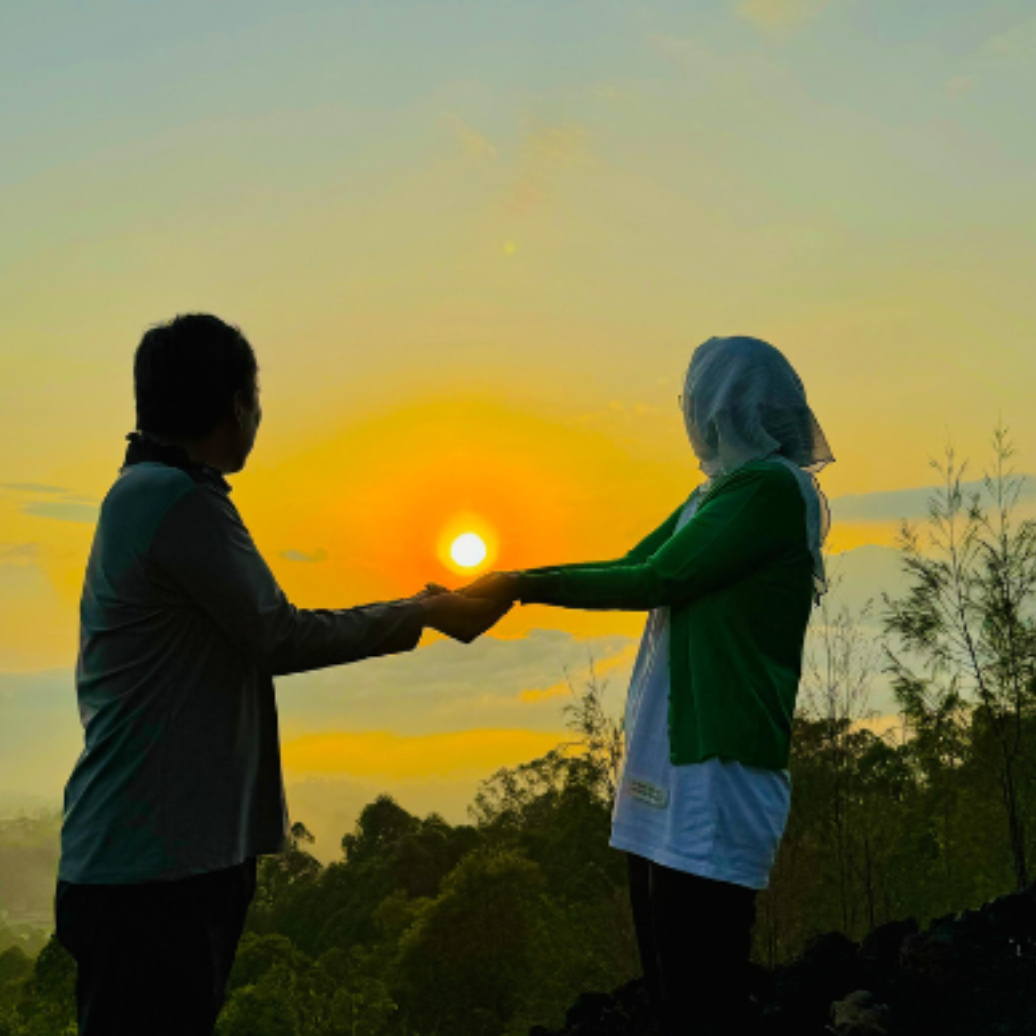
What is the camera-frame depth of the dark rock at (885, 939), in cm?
620.3
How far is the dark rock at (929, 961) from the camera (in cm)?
579.7
